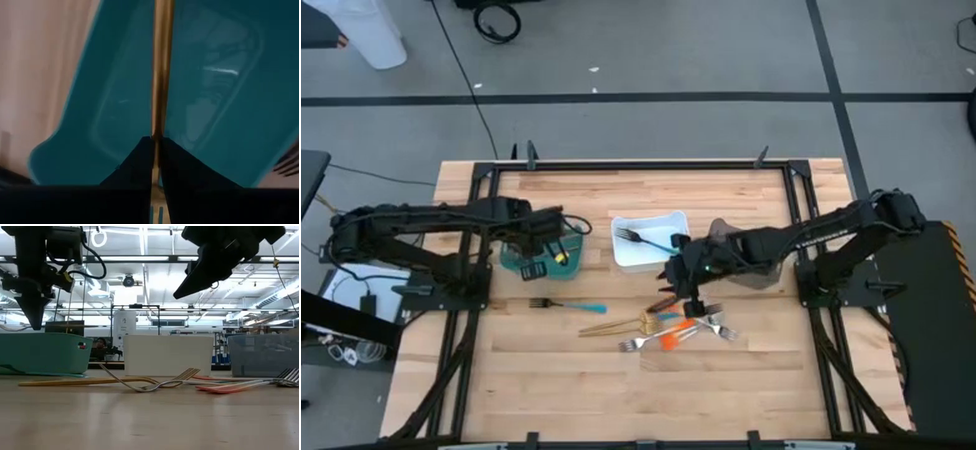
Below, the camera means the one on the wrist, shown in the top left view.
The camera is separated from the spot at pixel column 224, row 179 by 6.4 centimetres.
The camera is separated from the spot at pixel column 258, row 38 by 16.7 centimetres.
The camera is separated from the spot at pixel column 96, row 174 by 19.0 centimetres.
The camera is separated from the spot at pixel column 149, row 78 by 19.1 centimetres.
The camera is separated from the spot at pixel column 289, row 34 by 16.2 centimetres.
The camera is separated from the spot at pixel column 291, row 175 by 19.5 centimetres.
